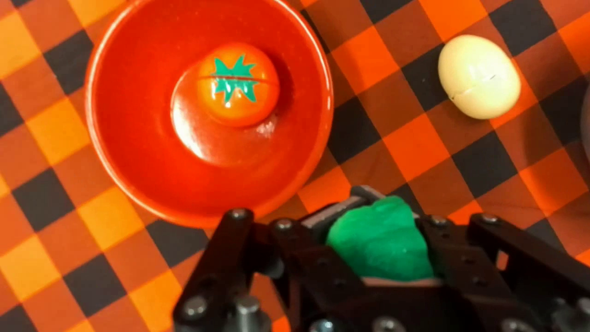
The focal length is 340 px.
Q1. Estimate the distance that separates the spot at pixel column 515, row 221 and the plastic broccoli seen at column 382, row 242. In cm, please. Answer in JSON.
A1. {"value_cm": 22.0}

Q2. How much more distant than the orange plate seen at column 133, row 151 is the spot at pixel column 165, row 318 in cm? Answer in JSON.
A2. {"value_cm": 3.7}

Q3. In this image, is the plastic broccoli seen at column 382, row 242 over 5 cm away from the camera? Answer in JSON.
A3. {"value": true}

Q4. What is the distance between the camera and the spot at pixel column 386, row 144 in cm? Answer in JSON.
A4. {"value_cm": 27.0}

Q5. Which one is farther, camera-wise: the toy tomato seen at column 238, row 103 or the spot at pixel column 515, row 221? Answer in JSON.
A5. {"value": "spot at pixel column 515, row 221"}

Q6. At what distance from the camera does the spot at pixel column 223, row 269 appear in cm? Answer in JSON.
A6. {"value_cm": 9.6}

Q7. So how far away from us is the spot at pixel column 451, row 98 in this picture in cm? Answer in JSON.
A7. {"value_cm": 24.9}

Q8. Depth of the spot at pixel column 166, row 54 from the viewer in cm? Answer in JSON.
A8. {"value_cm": 25.6}

